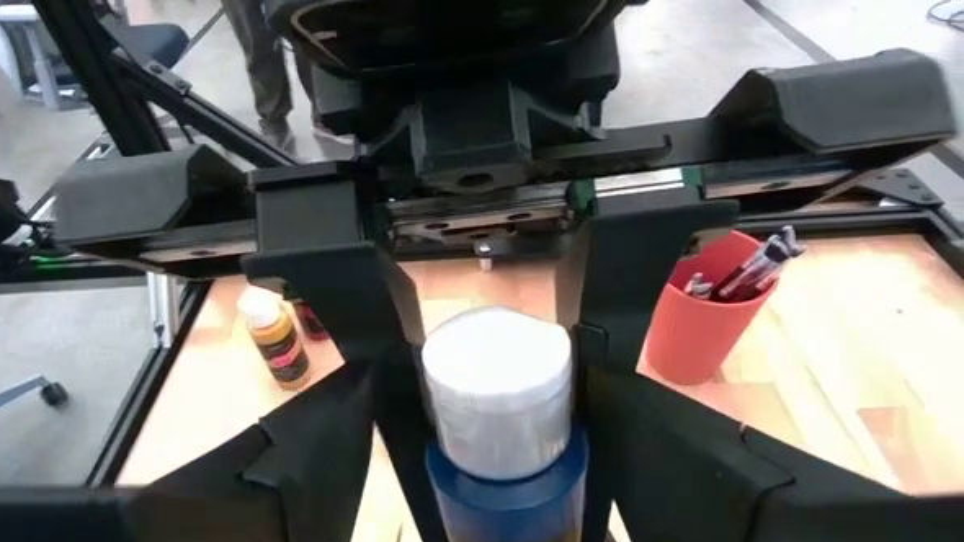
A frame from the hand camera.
> If a tool sits on the left side of the orange cup in the camera's view and pushes it sideways, will the orange cup move away from the gripper?
yes
> Suppose the orange cup is rotated so it points at the white cap at (497, 351). Does it then point right or left in the camera's view?
left
